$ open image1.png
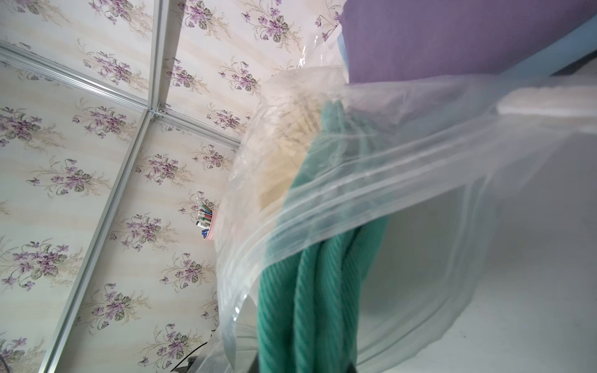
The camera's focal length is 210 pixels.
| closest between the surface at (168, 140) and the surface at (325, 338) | the surface at (325, 338) |
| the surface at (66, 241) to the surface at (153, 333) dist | 35.9 centimeters |
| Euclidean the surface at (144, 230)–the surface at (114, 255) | 9.9 centimeters |
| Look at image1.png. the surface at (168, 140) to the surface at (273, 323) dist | 98.9 centimeters |
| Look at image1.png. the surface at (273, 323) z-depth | 5.6 centimeters |
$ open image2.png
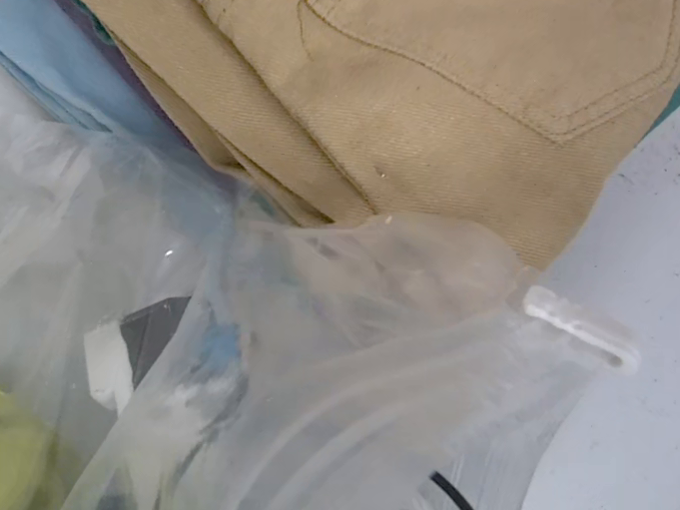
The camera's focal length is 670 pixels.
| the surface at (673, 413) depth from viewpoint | 40.3 centimeters |
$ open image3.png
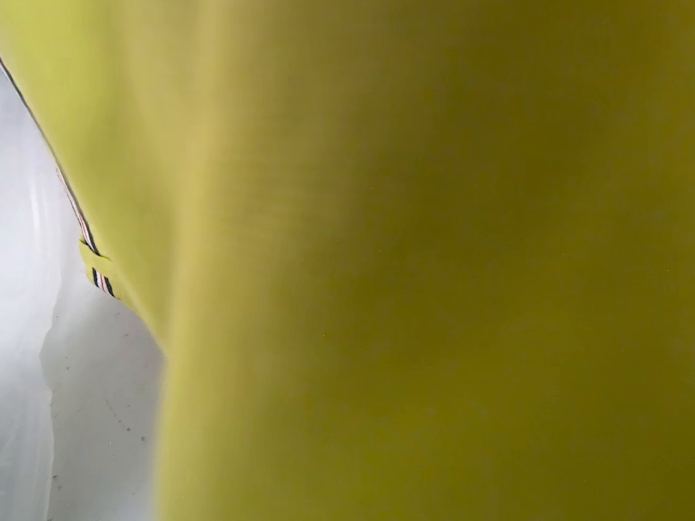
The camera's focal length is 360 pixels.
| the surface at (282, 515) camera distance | 7.0 centimeters |
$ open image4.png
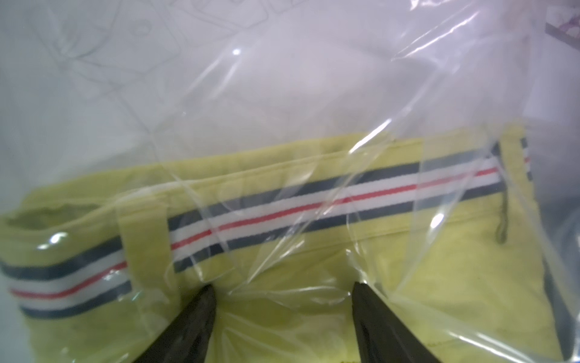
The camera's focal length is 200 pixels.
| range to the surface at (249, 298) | 10.2 centimeters |
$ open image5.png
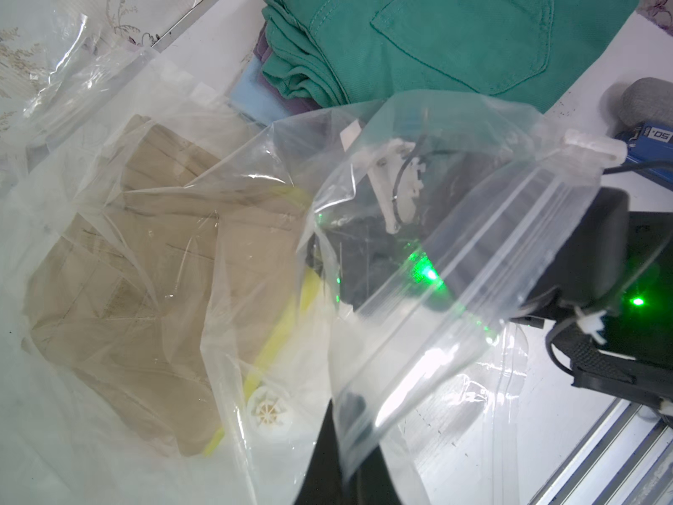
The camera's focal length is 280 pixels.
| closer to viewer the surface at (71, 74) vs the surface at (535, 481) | the surface at (535, 481) |
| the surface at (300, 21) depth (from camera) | 26.5 centimeters |
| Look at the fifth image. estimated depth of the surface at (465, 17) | 25.6 centimeters |
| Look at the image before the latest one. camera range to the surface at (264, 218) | 10.4 centimeters |
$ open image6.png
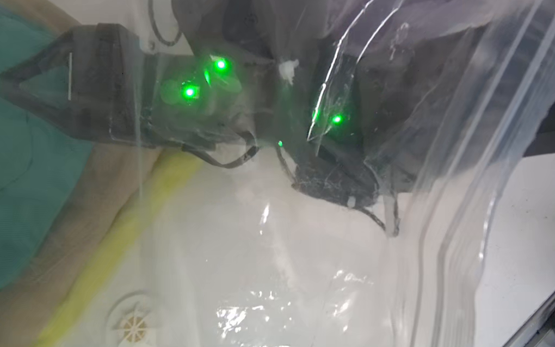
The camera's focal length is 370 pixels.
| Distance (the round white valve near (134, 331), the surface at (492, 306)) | 35.2 centimeters |
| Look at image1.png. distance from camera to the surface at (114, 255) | 66.1 centimeters |
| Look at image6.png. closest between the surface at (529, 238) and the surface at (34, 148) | the surface at (34, 148) |
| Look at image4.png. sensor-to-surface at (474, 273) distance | 10.8 centimeters |
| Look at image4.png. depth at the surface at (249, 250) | 10.2 centimeters |
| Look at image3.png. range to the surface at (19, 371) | 22.2 centimeters |
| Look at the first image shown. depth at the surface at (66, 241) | 60.7 centimeters |
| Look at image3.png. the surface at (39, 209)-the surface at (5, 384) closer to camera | the surface at (5, 384) |
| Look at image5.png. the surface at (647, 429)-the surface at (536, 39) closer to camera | the surface at (536, 39) |
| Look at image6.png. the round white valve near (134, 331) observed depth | 33.4 centimeters |
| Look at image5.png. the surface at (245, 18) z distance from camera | 40.7 centimeters |
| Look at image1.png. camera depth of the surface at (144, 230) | 72.5 centimeters |
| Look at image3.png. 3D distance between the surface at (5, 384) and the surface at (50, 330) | 4.1 centimeters |
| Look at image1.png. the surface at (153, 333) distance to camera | 66.0 centimeters |
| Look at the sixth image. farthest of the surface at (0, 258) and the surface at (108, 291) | the surface at (108, 291) |
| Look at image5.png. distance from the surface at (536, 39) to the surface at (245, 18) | 37.3 centimeters |
